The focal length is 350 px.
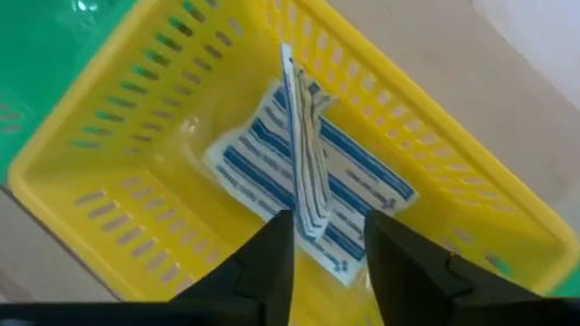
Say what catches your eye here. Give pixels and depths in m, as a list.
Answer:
- blue-striped packet (307, 160): 0.150 m

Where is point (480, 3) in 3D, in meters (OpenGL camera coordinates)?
(0.084, 0.070, -0.153)

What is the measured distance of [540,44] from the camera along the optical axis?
0.497 feet

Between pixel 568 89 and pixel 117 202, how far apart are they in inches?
7.78

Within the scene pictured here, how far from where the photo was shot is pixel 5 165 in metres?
0.125

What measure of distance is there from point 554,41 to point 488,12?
32 mm

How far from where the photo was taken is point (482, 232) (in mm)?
132

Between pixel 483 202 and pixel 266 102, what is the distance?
0.097m

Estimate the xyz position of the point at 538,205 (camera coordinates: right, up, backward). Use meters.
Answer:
(0.074, -0.013, -0.102)

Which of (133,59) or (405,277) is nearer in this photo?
(405,277)

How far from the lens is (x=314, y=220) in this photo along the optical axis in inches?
6.00

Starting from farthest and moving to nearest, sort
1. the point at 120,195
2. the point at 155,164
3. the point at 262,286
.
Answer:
the point at 155,164 → the point at 120,195 → the point at 262,286

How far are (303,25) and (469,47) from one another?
8.2cm

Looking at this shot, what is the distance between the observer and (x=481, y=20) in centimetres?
15.4

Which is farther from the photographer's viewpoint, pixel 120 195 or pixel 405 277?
pixel 120 195

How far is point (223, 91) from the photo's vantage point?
16.6 cm

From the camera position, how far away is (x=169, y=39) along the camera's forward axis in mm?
128

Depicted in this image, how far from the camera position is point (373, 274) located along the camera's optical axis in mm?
97
